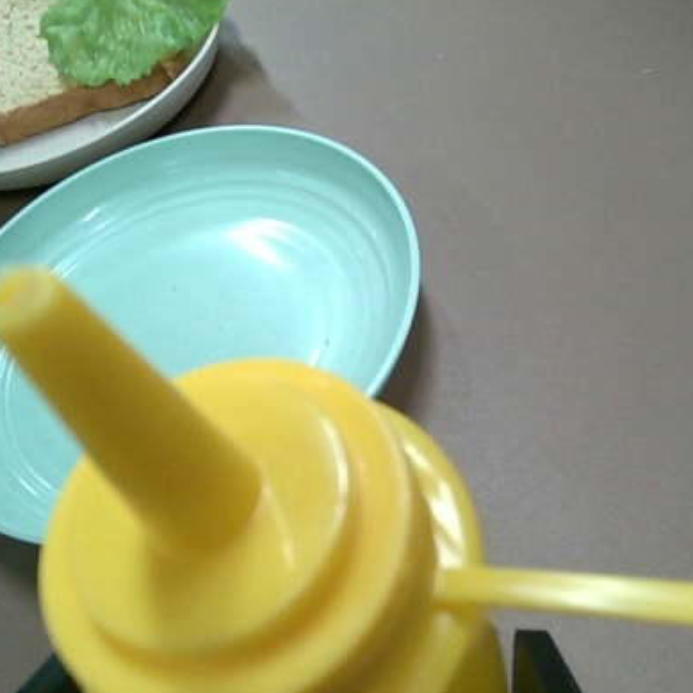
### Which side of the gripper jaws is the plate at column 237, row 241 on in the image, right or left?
Left

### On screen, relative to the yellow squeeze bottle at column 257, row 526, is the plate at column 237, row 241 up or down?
Up

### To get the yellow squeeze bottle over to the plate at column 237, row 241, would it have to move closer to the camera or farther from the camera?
Farther

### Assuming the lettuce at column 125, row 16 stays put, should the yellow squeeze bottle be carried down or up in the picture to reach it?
Up

